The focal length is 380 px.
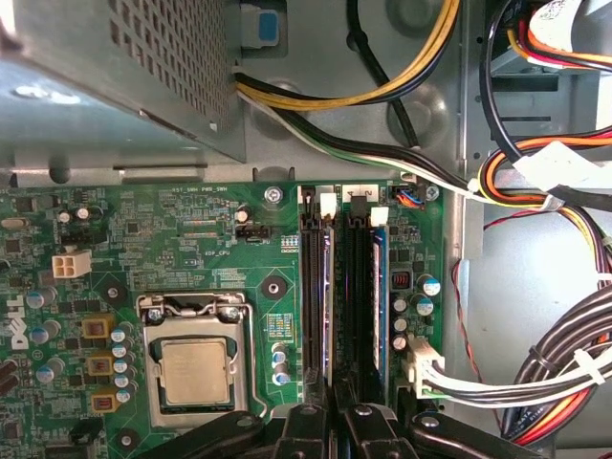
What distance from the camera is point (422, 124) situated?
18.4 cm

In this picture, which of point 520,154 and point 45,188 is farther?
point 45,188

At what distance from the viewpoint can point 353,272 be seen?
0.554ft

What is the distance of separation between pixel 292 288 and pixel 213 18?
4.49 inches

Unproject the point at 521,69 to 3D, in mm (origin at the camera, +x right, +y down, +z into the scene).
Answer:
(96, -73, 166)

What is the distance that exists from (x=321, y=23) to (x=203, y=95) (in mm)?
104

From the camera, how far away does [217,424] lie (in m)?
0.093

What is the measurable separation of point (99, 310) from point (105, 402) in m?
0.043

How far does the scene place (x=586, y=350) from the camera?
13.2cm

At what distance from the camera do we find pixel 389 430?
9.2 centimetres

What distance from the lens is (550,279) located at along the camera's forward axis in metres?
0.200

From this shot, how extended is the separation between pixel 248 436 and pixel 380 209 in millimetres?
98

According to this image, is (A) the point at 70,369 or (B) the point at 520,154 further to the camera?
(A) the point at 70,369

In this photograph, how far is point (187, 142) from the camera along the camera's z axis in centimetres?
9.4

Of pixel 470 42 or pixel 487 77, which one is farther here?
pixel 470 42

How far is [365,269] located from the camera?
167 millimetres

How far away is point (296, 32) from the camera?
0.175 m

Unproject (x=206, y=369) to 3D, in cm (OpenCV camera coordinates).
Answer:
(-4.6, 6.3, 17.7)

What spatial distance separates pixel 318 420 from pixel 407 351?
3.39 inches

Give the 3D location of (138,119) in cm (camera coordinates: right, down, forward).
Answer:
(-2.7, -1.8, 6.0)

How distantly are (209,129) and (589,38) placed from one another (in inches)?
5.01
